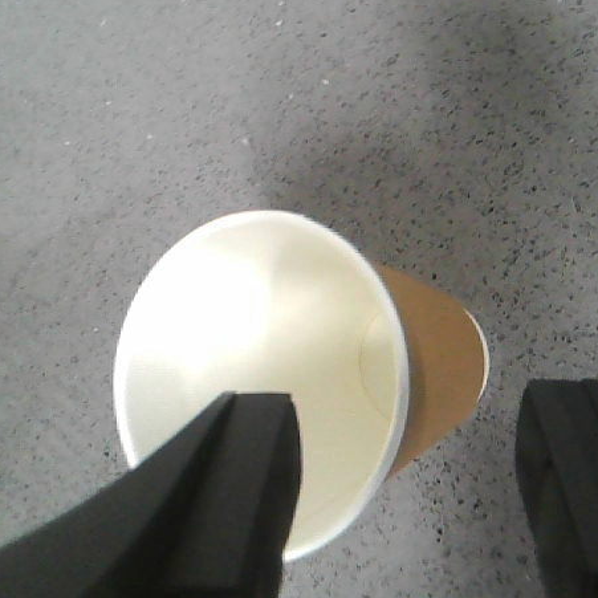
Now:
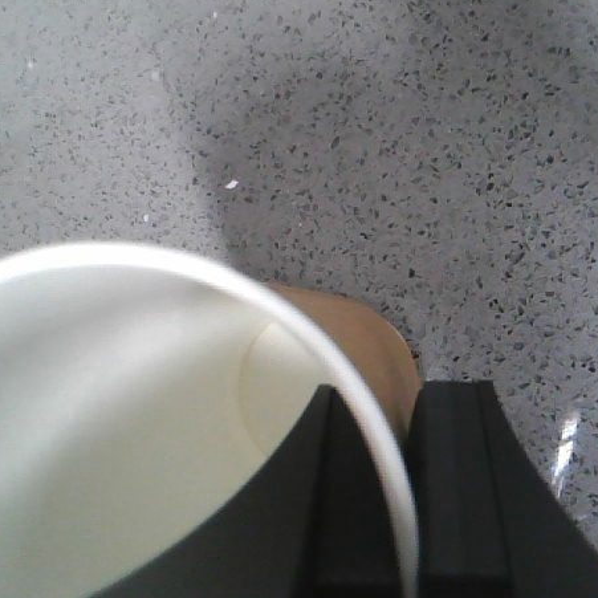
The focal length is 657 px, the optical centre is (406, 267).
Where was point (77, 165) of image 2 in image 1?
[182, 208]
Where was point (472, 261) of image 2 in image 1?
[479, 265]
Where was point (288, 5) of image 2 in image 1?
[345, 88]
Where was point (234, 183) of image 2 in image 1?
hidden
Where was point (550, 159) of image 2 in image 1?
[534, 188]
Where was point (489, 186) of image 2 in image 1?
[490, 209]
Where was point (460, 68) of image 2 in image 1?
[468, 127]
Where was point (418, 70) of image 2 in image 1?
[438, 130]
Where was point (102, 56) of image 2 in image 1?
[205, 128]
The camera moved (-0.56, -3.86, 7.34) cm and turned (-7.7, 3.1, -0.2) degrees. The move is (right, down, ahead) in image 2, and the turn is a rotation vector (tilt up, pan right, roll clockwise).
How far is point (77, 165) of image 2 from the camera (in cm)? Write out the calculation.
In image 1: (182, 208)
Lens distortion: small
With the camera's turn undone = (182, 208) rotated by (7.7, -3.1, 0.2) degrees = (136, 114)
Parallax in x = 136 − 77 = 59 px
Pixels from centre = 136 − 406 = -270 px
Depth = (focal length × move right − pixels from centre × move ahead) ÷ parallax = (657 × (-0.56) − (-270) × 7.34) ÷ 59 = (-367.92 − (-1981.8)) ÷ 59 = 1613.88 ÷ 59 = 27.4 cm
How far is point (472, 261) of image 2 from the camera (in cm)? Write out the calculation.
In image 1: (479, 265)
Lens distortion: small
With the camera's turn undone = (479, 265) rotated by (7.7, -3.1, 0.2) degrees = (444, 177)
Parallax in y = 177 − 261 = -84 px
Pixels from centre = 177 − 267 = -90 px
Depth = (focal length × move down − pixels from centre × move ahead) ÷ parallax = (657 × (-3.86) − (-90) × 7.34) ÷ (-84) = (-2536.02 − (-660.6)) ÷ (-84) = -1875.42 ÷ (-84) = 22.3 cm
